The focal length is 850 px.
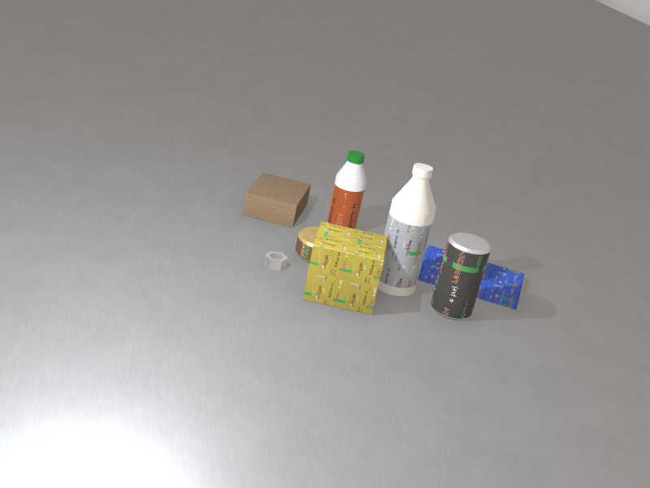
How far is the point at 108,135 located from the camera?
5.731 feet

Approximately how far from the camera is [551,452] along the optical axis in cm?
106.0

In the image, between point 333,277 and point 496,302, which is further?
point 496,302

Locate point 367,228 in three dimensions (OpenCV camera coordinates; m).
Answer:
(0.078, -0.028, 1.566)

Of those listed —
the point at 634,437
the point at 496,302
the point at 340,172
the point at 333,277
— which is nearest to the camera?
the point at 634,437

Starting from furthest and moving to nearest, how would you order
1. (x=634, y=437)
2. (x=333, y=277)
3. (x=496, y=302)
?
1. (x=496, y=302)
2. (x=333, y=277)
3. (x=634, y=437)

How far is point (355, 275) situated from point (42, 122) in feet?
2.762

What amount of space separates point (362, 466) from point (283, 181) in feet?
2.373

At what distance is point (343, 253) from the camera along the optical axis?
124.7cm

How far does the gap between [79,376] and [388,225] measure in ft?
1.744

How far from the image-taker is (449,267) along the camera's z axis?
4.225ft

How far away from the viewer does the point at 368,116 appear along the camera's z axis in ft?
7.229

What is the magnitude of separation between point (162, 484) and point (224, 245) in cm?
57.1

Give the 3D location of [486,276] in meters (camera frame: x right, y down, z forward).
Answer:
(0.274, 0.055, 1.450)

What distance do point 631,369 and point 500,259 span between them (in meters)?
0.345

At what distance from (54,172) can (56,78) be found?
0.563m

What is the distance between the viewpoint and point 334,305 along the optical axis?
128.5 centimetres

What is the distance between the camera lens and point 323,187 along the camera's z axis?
170.9 centimetres

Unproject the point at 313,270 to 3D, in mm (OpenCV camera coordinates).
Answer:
(-17, 39, 1265)

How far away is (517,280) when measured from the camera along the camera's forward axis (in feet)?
4.786

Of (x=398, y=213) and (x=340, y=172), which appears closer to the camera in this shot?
(x=398, y=213)

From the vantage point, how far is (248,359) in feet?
3.676

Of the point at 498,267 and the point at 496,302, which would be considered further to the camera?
the point at 498,267
